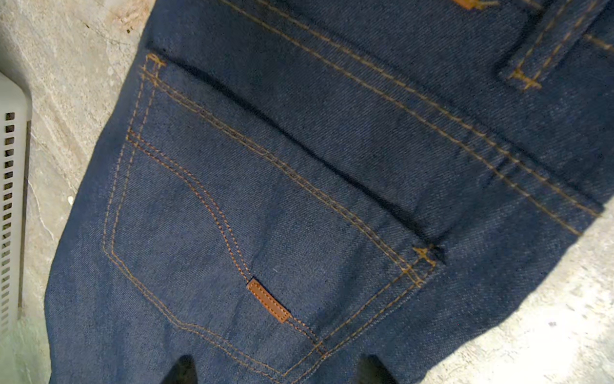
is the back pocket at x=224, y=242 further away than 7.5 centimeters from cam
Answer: yes
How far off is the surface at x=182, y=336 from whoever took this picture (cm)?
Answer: around 21.8 centimeters
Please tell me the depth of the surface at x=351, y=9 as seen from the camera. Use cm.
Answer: around 13.4 centimeters
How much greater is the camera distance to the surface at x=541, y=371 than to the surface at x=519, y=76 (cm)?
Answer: around 3.4 centimeters
